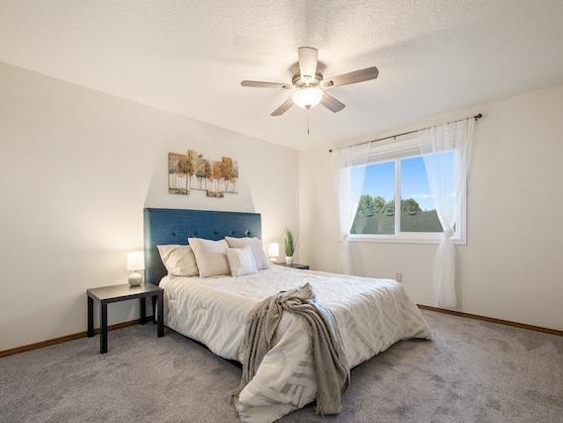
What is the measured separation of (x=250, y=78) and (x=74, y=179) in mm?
2003

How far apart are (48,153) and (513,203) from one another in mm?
4809

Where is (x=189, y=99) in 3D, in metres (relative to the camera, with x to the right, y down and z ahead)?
(-1.03, -1.24, 3.28)

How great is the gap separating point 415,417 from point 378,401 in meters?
0.22

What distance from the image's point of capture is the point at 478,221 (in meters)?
3.59

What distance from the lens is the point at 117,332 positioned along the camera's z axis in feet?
9.90

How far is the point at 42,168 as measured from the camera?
2.70 m

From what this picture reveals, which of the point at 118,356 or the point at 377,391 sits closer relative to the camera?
the point at 377,391

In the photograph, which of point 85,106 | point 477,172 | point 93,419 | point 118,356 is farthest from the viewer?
point 477,172

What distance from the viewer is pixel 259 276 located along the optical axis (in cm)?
323

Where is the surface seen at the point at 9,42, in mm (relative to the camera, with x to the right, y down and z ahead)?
(-2110, -1311, 2230)

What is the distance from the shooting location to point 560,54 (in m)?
2.55

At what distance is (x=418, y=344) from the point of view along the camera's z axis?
110 inches

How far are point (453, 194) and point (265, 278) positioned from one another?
2.54m

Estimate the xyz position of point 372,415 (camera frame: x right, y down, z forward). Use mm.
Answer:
(533, 1199, 1769)

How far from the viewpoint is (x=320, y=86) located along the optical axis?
8.30 ft

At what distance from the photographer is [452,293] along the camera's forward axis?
11.9 feet

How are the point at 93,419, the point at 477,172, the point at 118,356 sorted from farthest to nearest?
the point at 477,172 > the point at 118,356 > the point at 93,419

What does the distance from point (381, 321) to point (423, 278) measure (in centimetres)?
181

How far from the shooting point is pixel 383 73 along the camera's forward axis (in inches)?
110

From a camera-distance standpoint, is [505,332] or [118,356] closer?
[118,356]

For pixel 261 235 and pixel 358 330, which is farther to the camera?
pixel 261 235

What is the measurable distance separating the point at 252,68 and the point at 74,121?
187 cm
